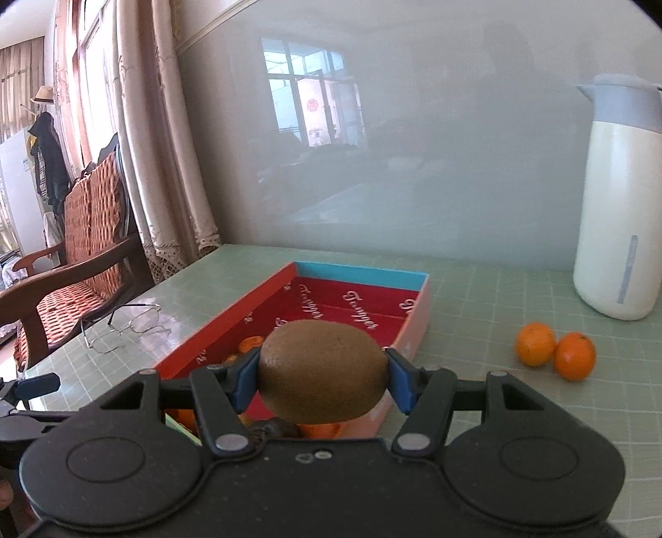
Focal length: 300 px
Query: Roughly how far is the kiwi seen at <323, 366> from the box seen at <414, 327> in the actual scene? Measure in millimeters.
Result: 165 mm
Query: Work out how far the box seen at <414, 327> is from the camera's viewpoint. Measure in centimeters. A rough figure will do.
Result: 25 cm
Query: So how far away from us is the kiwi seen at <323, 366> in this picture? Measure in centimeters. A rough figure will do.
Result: 11 cm
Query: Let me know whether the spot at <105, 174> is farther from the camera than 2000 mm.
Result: no
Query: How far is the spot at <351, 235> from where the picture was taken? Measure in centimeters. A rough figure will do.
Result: 56 cm
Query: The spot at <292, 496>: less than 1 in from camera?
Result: no
